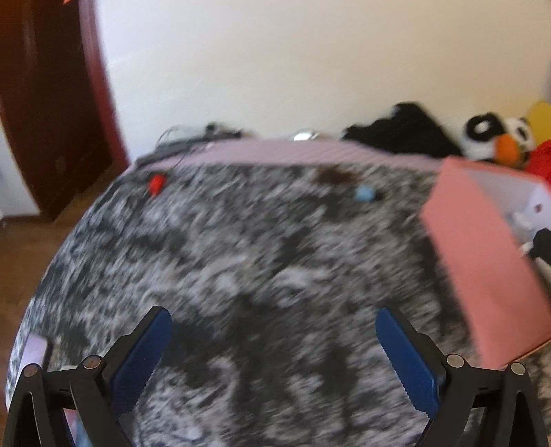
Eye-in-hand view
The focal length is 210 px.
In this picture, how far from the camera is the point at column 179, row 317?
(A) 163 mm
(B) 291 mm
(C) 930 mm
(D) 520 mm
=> B
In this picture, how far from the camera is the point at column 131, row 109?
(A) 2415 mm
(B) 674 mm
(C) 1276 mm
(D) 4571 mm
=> B
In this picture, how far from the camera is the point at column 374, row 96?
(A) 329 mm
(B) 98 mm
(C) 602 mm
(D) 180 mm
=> C
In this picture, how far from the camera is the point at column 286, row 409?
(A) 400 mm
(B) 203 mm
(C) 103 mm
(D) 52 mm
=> B
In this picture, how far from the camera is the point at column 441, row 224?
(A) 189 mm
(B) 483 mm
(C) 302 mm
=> C
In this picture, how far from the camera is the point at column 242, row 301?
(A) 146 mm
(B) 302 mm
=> B
